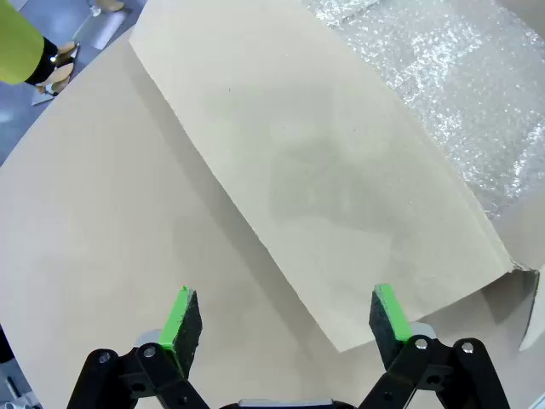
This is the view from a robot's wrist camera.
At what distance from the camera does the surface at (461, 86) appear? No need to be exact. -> roughly 22 centimeters
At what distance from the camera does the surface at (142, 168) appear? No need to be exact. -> roughly 27 centimeters
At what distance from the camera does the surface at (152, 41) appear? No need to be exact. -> roughly 24 centimeters
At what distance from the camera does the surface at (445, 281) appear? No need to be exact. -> roughly 14 centimeters
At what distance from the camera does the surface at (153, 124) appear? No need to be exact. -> roughly 27 centimeters
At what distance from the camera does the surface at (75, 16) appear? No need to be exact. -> roughly 146 centimeters
